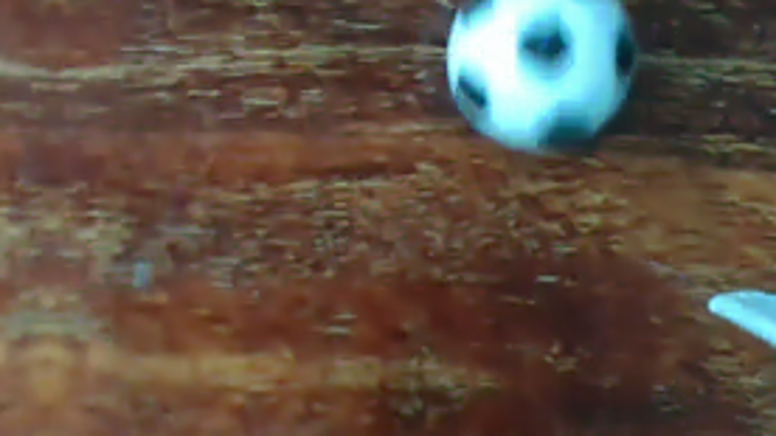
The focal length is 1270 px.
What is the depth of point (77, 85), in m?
0.260
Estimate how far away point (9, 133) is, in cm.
26.0
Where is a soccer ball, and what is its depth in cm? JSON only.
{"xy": [541, 35], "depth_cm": 23.9}
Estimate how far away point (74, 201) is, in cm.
26.2
